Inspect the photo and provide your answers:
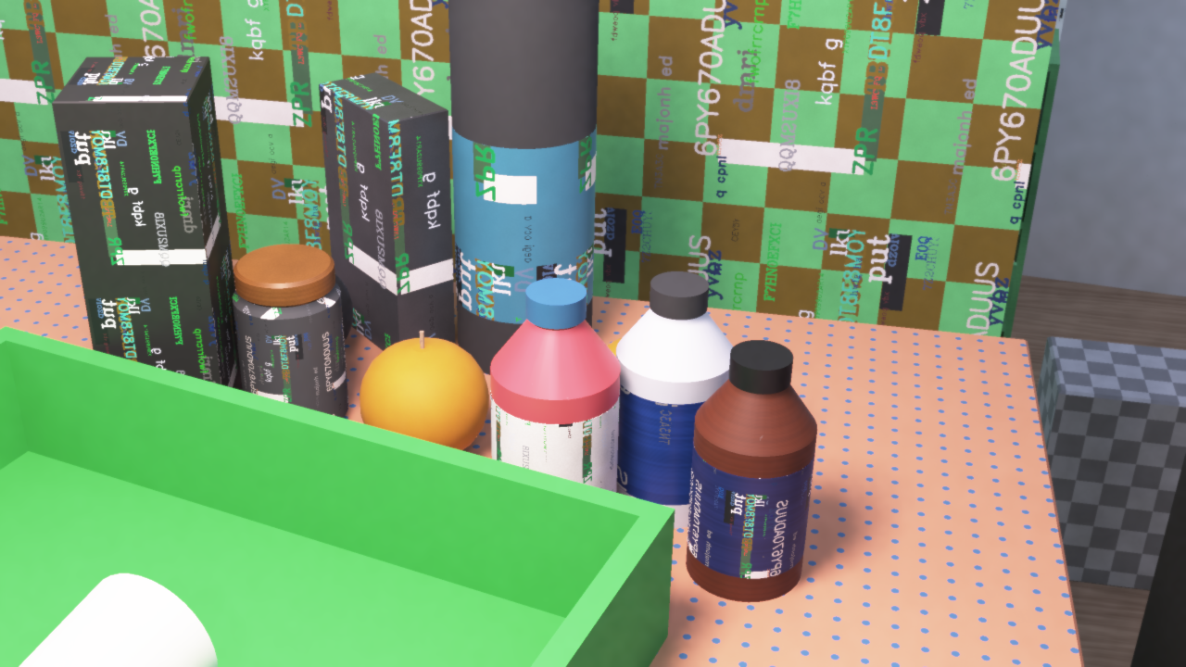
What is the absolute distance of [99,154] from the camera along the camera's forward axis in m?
0.724

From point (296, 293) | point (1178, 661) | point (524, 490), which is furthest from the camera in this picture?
point (1178, 661)

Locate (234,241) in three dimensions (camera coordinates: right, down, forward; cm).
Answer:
(-32.0, -8.2, 127.6)

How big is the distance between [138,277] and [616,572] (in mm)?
319

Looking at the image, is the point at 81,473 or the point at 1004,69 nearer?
the point at 81,473

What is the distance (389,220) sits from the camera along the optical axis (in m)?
0.871

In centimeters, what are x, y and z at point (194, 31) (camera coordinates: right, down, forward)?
(-33.2, -25.2, 118.8)

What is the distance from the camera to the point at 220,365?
791 mm

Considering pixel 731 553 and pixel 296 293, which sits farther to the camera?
pixel 296 293

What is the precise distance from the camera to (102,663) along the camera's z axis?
573mm

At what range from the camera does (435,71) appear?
1.166 meters

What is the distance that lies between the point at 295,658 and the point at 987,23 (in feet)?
2.310

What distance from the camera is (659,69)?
3.709 feet

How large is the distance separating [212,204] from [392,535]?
0.691 ft

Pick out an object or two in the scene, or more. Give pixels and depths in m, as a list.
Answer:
- bottle (750,479): 0.679 m
- box (150,212): 0.741 m

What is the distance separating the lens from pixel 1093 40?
2.821 metres

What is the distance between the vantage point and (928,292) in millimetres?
1177

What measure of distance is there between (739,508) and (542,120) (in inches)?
10.49
